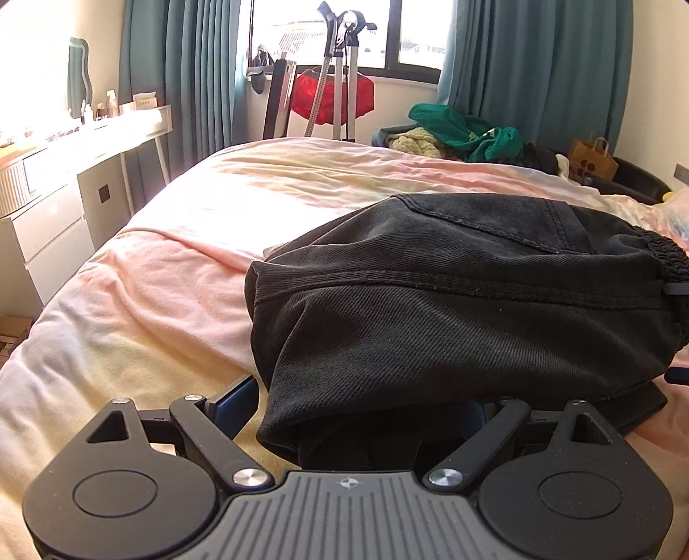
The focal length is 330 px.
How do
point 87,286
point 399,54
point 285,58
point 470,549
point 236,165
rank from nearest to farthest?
1. point 470,549
2. point 87,286
3. point 236,165
4. point 285,58
5. point 399,54

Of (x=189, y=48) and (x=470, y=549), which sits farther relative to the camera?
(x=189, y=48)

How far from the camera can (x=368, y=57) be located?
164.8cm

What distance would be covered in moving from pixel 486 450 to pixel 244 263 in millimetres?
292

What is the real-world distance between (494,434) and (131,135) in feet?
5.55

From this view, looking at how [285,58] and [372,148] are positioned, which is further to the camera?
[285,58]

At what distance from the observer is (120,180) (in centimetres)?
165.1

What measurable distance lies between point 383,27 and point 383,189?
1.64m

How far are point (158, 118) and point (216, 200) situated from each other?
4.621 feet

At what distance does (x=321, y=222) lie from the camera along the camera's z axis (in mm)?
440

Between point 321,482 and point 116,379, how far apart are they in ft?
0.71

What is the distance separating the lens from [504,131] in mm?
1330

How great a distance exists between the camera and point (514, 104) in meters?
1.53

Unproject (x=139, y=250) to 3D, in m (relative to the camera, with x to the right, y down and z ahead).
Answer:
(-0.241, -0.038, 0.339)

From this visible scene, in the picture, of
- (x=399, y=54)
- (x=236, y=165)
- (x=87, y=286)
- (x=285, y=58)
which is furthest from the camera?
(x=399, y=54)

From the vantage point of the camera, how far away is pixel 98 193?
1.46m

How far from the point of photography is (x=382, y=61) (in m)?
1.65

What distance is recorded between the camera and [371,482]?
0.06 m

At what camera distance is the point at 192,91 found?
5.056 ft

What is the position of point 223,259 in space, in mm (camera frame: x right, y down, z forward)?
(-123, -22, 326)

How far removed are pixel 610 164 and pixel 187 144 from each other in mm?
2411

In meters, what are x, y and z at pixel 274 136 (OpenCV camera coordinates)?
(-0.240, -0.495, 1.060)

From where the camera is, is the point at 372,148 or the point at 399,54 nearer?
the point at 372,148
